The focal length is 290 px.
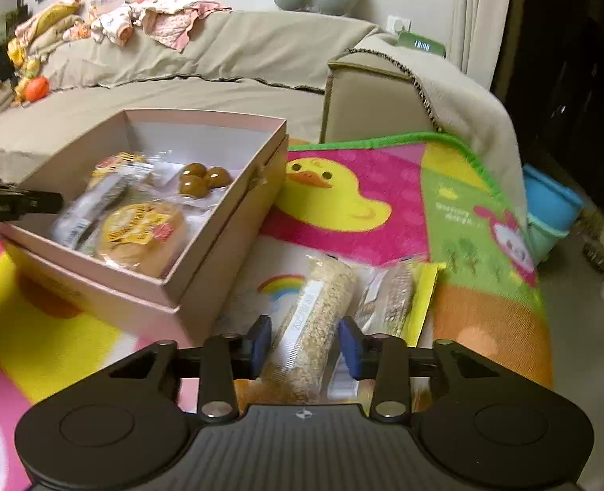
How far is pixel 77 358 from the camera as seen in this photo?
5.44 inches

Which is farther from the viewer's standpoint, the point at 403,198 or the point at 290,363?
the point at 403,198

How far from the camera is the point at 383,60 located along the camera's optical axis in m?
0.323

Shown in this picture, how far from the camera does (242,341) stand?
96 millimetres

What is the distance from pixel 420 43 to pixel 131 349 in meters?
1.016

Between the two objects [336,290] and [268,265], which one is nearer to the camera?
[336,290]

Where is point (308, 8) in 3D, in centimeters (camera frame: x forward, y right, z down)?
(82.4, 2.1, -87.2)

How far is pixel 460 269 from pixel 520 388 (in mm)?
193

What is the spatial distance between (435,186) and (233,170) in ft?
0.786

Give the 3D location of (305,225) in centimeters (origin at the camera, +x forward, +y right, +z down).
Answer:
(25.4, 0.3, -1.8)

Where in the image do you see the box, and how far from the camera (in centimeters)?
[205,119], 26.2 centimeters

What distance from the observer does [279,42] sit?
0.818 meters

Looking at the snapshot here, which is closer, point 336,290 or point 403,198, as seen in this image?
point 336,290

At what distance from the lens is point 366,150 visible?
363 millimetres

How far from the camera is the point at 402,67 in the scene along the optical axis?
12.12 inches

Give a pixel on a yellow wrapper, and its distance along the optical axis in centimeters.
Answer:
(423, 298), 17.7 centimeters

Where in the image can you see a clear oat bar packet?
(320, 302)

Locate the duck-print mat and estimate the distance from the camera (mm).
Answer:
[339,191], 299 mm

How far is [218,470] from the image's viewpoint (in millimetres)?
37

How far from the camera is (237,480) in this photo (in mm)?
36

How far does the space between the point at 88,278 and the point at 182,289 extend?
0.056 metres
